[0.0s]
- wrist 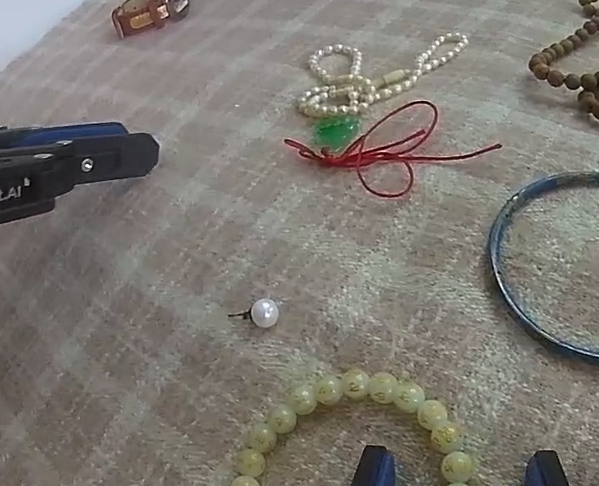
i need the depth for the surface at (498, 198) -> around 15.9 cm
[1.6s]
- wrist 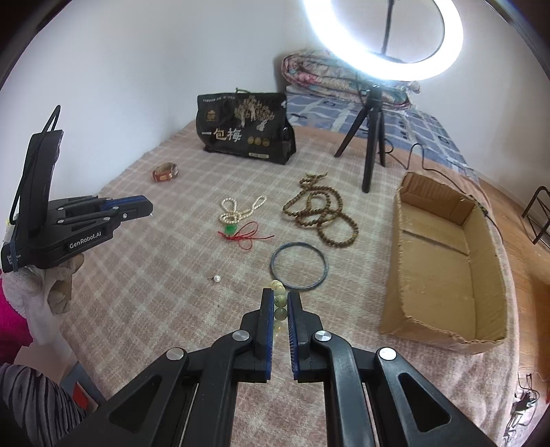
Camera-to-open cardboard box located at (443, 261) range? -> around 24.2 cm
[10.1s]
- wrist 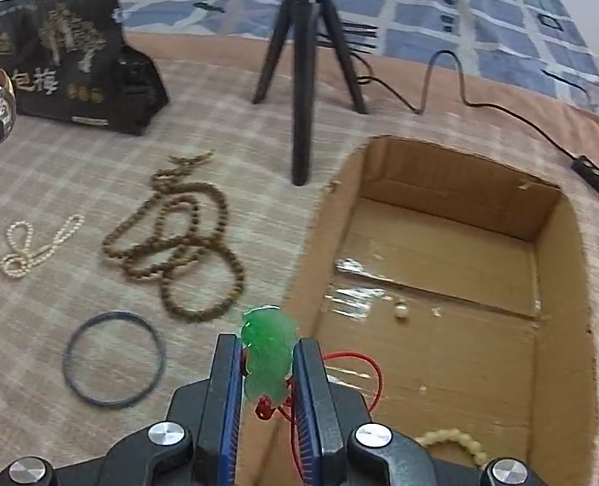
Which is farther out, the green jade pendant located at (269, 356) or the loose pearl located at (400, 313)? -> the loose pearl
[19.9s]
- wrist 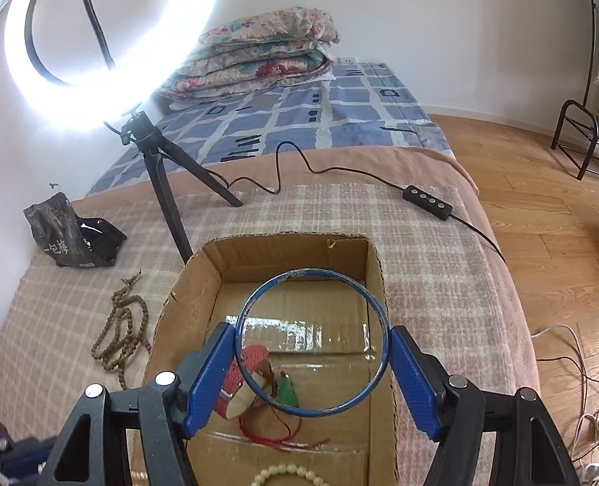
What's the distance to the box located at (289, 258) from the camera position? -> around 24.8 cm
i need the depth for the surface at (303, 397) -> around 18.8 cm
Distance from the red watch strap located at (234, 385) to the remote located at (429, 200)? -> around 29.9 cm
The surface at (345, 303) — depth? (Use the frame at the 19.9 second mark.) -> around 23.8 cm
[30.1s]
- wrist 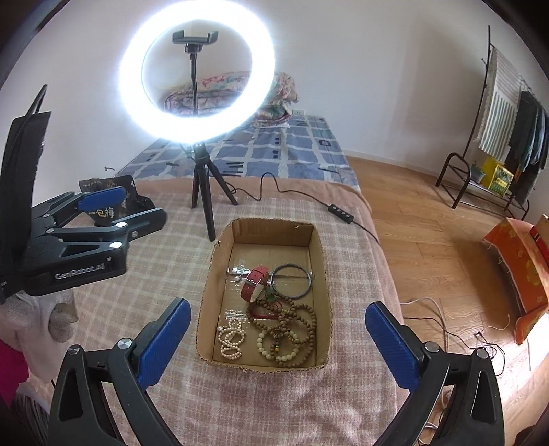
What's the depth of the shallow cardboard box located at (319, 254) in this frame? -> around 34.9 cm
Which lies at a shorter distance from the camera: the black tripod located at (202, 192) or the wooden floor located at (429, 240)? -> the black tripod
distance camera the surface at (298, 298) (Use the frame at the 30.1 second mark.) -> around 34.6 cm
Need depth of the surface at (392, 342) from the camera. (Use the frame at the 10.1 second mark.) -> around 27.9 cm
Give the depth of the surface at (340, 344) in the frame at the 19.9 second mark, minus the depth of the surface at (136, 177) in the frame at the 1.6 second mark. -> -21.0 cm
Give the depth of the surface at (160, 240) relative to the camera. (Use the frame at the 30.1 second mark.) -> around 42.9 cm
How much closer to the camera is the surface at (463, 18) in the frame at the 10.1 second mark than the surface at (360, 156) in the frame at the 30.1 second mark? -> 90.2 cm
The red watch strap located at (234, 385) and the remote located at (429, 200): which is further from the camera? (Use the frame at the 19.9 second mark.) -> the remote
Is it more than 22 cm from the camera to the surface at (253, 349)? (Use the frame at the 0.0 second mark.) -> no
